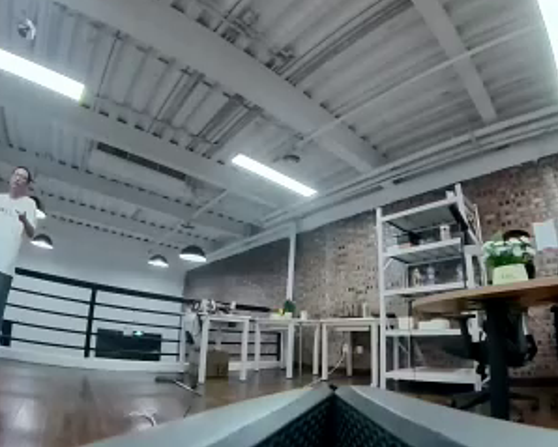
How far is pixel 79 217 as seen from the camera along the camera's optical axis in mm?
5686

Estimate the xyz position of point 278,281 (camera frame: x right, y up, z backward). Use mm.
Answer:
(-33, -1083, -5253)

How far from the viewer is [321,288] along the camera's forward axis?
4354 millimetres

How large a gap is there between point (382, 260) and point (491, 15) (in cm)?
256.6

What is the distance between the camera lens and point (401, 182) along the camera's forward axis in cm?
371.1

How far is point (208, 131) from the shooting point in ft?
12.017

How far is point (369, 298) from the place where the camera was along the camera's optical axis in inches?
141.24

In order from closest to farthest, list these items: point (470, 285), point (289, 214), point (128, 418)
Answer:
point (128, 418) → point (470, 285) → point (289, 214)

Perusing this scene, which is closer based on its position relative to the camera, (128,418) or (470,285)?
(128,418)

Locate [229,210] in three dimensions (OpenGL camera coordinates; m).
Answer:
(-1.011, 0.271, -5.839)

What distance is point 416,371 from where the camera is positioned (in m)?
2.405

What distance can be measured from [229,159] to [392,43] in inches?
108.05

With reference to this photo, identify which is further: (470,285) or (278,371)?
(278,371)

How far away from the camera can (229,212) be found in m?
5.897

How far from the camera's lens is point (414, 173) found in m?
3.430

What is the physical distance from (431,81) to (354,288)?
280.6 centimetres

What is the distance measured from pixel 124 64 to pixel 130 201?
2.944m

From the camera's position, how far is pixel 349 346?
3.538m

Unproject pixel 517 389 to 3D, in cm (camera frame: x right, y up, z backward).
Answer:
(212.8, -151.9, -174.3)

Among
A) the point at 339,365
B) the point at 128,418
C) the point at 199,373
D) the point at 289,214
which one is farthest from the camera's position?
the point at 289,214

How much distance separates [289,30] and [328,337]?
12.505ft

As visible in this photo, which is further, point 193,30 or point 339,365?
point 339,365

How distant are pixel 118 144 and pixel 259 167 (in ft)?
6.112
